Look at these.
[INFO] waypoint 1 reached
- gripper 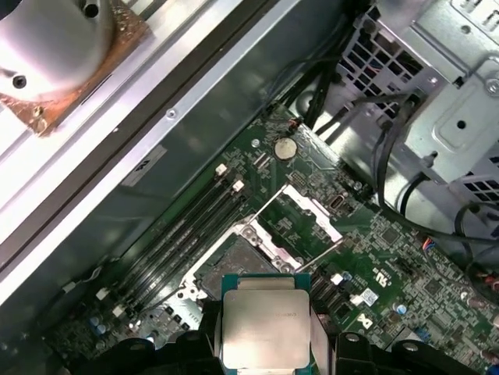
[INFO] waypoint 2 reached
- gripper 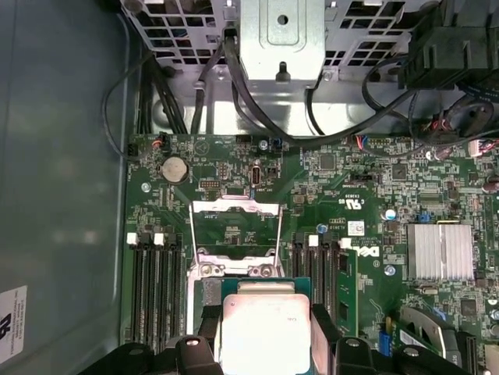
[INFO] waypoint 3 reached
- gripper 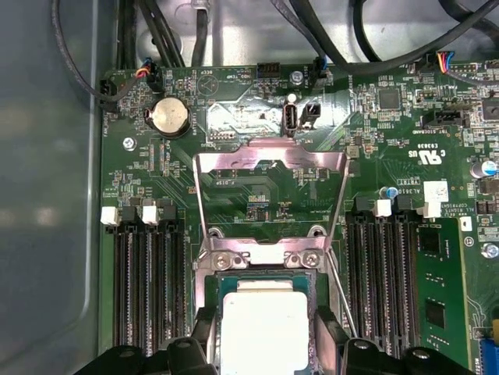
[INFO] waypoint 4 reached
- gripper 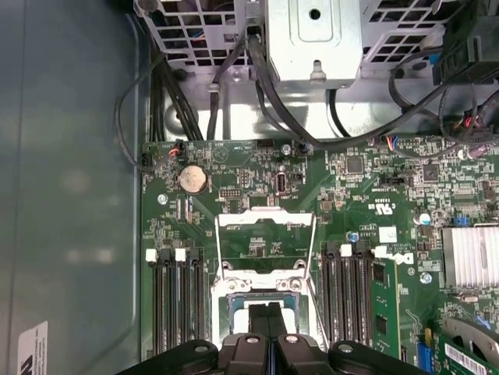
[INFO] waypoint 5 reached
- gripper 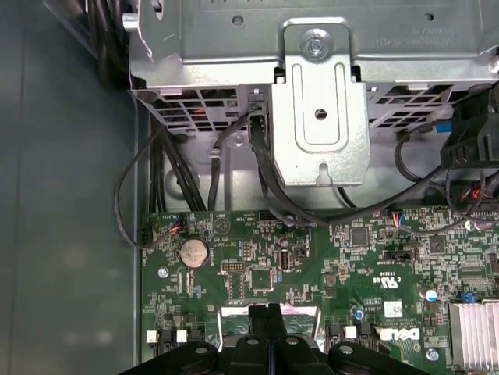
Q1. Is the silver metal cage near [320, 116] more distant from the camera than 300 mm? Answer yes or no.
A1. no

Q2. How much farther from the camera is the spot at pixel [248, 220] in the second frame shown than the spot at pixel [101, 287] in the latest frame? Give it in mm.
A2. 72

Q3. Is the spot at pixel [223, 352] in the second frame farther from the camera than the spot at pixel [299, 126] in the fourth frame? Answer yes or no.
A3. no

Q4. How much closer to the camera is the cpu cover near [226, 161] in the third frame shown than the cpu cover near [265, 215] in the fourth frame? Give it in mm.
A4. 66

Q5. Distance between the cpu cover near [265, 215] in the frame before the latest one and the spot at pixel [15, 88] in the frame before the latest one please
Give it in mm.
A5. 164

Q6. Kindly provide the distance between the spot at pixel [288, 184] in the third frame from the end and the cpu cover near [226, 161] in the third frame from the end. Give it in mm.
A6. 36

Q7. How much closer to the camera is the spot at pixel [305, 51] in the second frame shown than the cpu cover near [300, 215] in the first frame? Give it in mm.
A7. 107

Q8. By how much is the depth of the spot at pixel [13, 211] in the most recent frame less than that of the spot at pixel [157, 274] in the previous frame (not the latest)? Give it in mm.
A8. 112

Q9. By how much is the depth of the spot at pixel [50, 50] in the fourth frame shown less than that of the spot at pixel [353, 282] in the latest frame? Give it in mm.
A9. 91

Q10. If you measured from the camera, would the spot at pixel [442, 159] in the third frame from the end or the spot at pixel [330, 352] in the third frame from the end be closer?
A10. spot at pixel [330, 352] in the third frame from the end

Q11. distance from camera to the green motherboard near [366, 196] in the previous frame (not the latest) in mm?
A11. 233

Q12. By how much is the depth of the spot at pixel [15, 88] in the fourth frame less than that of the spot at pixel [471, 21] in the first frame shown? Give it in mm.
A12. 94

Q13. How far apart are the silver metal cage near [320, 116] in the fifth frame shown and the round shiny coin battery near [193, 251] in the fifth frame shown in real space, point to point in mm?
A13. 130

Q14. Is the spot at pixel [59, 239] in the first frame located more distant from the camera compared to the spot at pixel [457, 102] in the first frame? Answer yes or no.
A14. no

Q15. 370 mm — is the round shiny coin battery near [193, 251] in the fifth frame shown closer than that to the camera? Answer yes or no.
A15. yes

